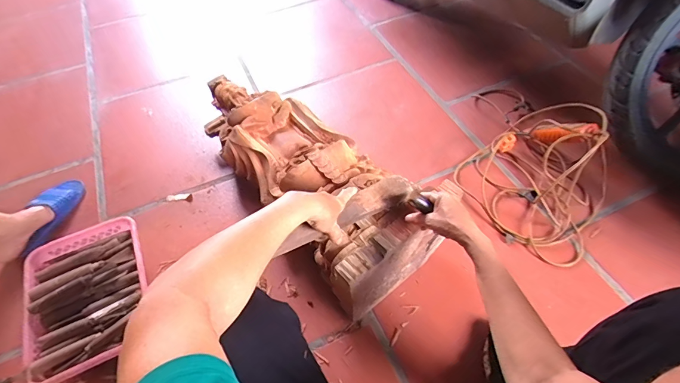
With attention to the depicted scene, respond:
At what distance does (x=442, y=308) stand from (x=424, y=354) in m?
0.10

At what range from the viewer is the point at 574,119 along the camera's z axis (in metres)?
1.02

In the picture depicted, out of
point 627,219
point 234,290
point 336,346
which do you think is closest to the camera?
point 234,290

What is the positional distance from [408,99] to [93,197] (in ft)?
3.12

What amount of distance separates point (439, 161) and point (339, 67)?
520 mm

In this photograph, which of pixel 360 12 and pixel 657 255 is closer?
pixel 657 255

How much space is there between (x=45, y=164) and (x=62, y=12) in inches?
35.63

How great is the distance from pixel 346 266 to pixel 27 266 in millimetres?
723

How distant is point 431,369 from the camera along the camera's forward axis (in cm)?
73.8

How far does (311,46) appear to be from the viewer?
144.1 cm

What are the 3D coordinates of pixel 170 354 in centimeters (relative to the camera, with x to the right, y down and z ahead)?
(-11.2, 10.7, 24.3)

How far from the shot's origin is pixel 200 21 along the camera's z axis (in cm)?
163.5

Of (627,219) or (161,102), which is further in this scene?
(161,102)

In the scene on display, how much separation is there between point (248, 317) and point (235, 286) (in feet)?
0.15

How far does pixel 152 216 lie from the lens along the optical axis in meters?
0.96

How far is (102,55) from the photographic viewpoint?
1.34m

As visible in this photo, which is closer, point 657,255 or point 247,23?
point 657,255

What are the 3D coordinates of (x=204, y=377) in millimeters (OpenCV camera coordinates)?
(-84, 116, 228)

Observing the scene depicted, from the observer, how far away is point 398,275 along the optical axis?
30.19 inches

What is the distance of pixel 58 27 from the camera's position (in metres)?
1.52

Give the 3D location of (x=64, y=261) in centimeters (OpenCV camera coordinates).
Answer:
(-61.5, 15.7, 82.1)

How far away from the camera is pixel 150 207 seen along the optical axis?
38.61 inches

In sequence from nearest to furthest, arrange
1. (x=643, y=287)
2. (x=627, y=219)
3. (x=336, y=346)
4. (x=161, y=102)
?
(x=336, y=346) → (x=643, y=287) → (x=627, y=219) → (x=161, y=102)
